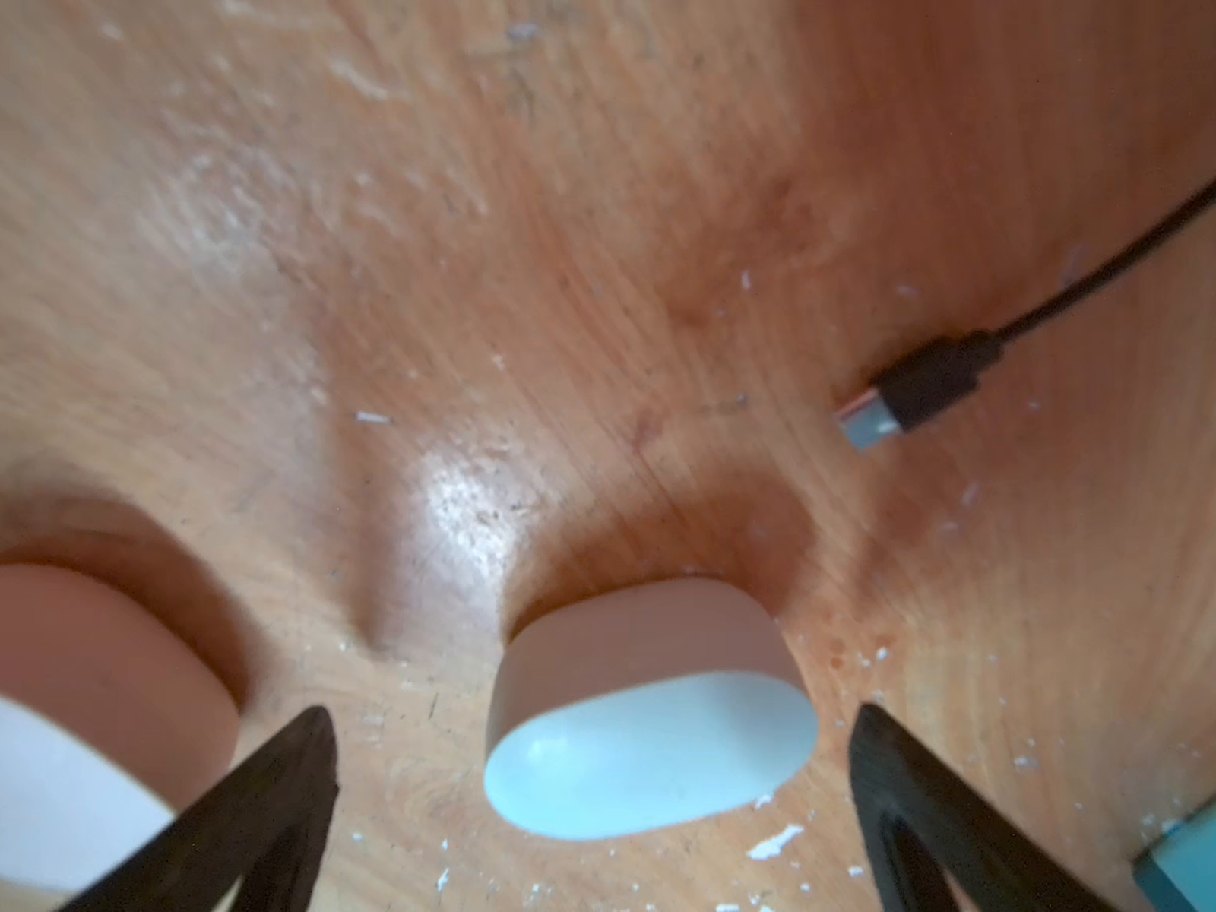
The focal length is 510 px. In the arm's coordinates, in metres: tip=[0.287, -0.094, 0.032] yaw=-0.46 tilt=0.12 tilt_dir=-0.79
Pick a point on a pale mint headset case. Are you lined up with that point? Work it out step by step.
Pale mint headset case: at (647, 733)
Spot straight below the gripper: (588, 730)
Offset right in the picture ≈ 0.009 m
Offset up in the picture ≈ 0.011 m
Picture right, in the arm's axes = (cos(yaw), sin(yaw)) = (cos(-0.46), sin(-0.46)) = (0.896, -0.444)
Picture up, in the arm's axes = (-sin(yaw), cos(yaw)) = (0.444, 0.896)
Move = offset right × picture right + offset up × picture up = 0.009 × (0.896, -0.444) + 0.011 × (0.444, 0.896) = (0.013, 0.006) m
Target = tip + move = (0.287, -0.094) + (0.013, 0.006) = (0.300, -0.088) m
Distance to move = √(0.013² + 0.006²) = 0.014 m
Lined up (within 0.02 m)? 0.014 < 0.02, so yes
